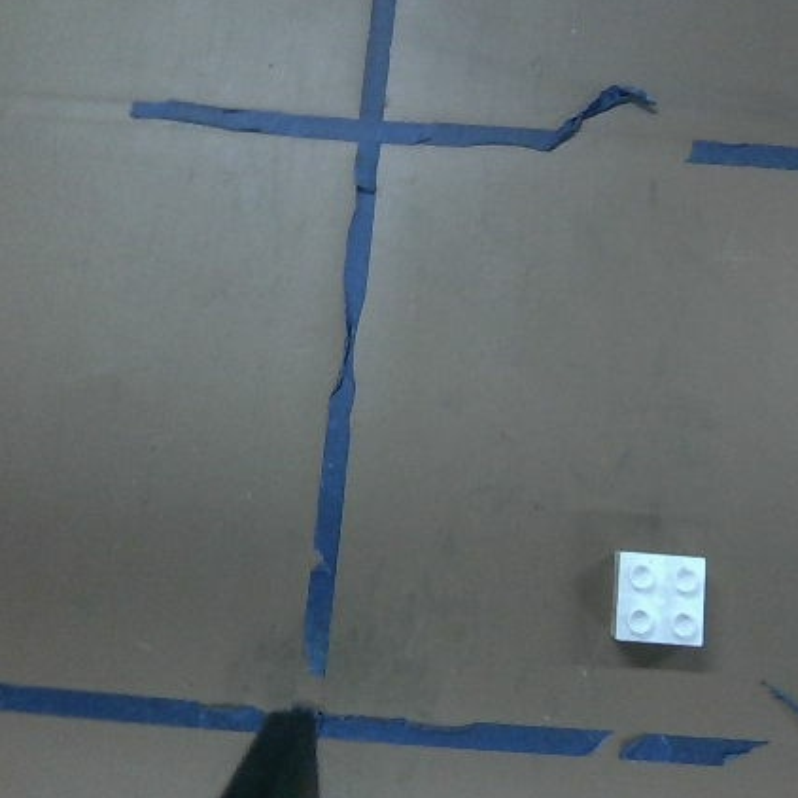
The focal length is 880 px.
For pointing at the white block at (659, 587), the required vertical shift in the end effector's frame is down.
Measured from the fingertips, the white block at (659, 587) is 163 mm away.
